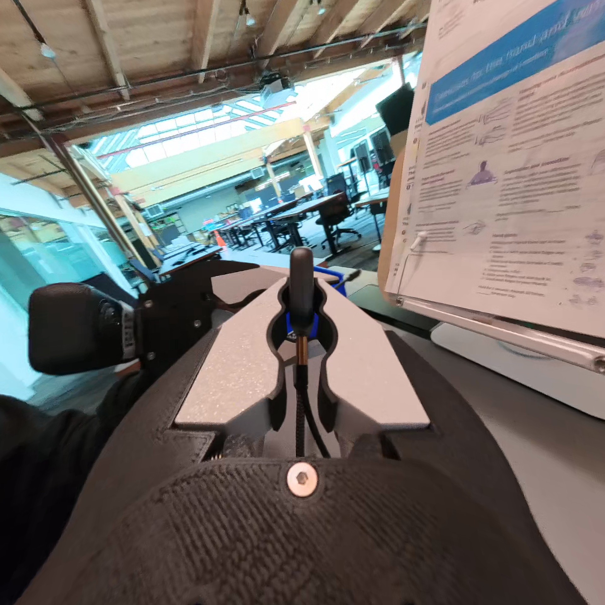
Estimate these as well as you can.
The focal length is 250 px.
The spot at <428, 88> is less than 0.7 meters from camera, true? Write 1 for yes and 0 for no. 1
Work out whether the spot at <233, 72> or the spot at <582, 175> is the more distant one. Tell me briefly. The spot at <233, 72>, I'd say.
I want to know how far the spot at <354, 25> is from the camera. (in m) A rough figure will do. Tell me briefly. Close to 5.0 meters.
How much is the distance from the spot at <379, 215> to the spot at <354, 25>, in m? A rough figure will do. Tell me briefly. Close to 3.8 meters.
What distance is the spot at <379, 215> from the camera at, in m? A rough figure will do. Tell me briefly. Maybe 5.0 meters.
